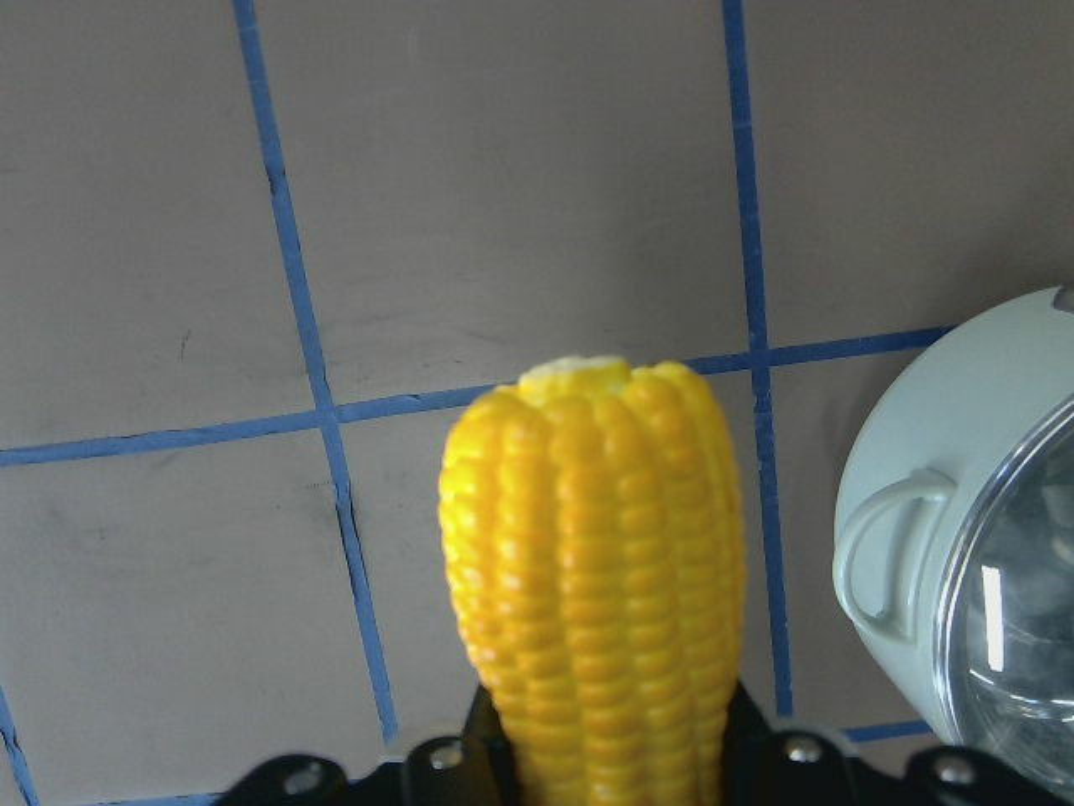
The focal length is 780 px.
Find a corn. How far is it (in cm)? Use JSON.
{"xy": [594, 554], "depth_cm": 10.9}
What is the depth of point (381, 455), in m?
0.436
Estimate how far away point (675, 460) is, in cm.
11.0
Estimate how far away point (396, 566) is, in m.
0.452
